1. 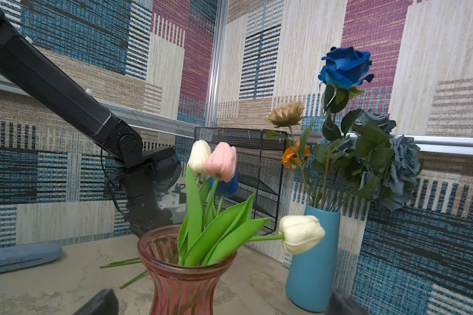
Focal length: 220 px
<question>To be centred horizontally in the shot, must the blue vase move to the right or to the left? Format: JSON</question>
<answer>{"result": "left"}</answer>
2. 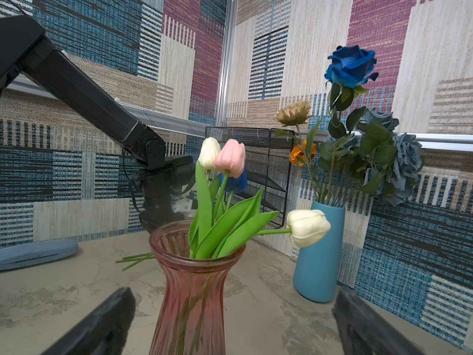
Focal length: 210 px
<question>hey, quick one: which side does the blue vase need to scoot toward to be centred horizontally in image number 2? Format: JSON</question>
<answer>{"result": "left"}</answer>
